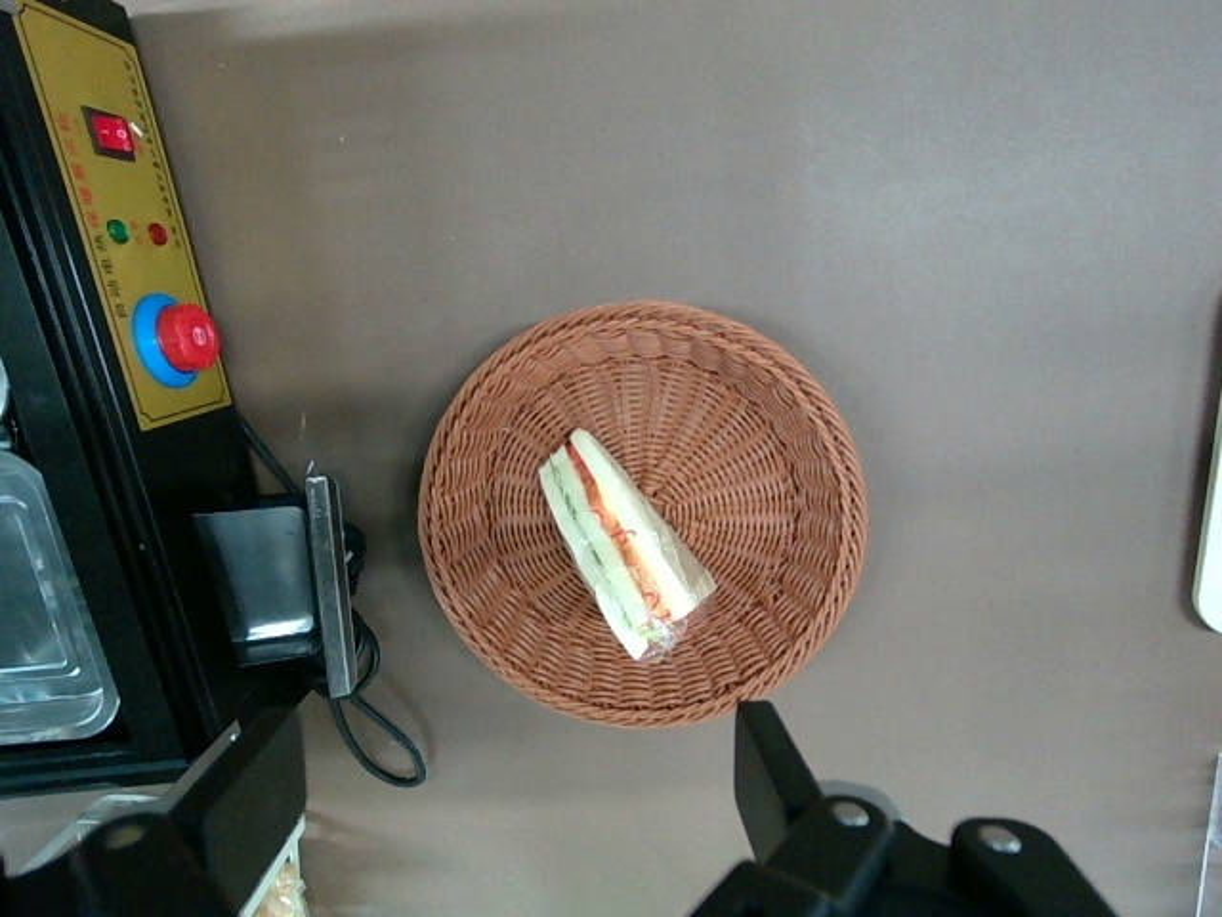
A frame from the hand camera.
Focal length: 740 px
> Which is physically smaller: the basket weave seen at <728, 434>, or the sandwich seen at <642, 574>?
The sandwich.
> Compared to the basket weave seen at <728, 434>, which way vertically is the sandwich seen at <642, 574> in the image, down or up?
Down.
